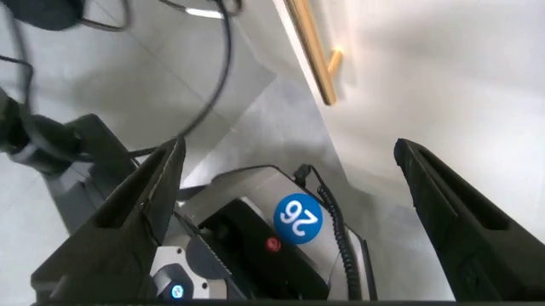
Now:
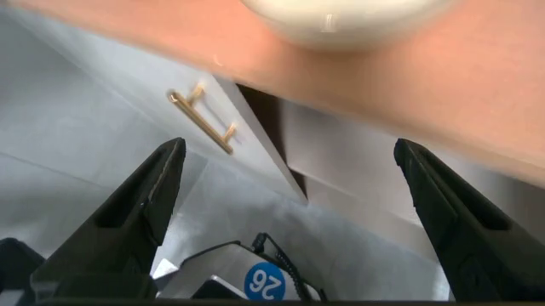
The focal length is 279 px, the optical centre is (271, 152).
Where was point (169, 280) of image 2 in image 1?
[197, 192]
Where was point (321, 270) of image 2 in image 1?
[367, 225]
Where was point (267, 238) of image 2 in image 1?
[312, 171]
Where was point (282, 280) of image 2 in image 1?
[319, 218]
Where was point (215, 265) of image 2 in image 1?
[248, 185]
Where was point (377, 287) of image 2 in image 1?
[434, 260]
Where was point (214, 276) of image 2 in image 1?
[243, 197]
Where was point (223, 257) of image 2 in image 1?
[258, 179]
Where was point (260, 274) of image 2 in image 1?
[294, 206]
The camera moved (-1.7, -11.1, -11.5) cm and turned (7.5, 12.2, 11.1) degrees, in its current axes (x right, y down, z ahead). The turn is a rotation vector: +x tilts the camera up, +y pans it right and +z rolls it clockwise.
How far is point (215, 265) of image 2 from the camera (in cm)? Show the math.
Match in image 1: (248, 185)
Lens distortion: small
With the camera's turn undone = (248, 185) rotated by (-7.5, -12.2, -11.1) degrees = (196, 235)
Shift in y = 235 - 265 = -30 px
Pixels from centre = 235 - 152 = 83 px
Depth = (focal length * move down - pixels from centre * move ahead) / shift = (279 * (-11.1) - 83 * (-11.5)) / (-30) = (-3096.9 - (-954.5)) / (-30) = -2142.4 / (-30) = 71.4 cm
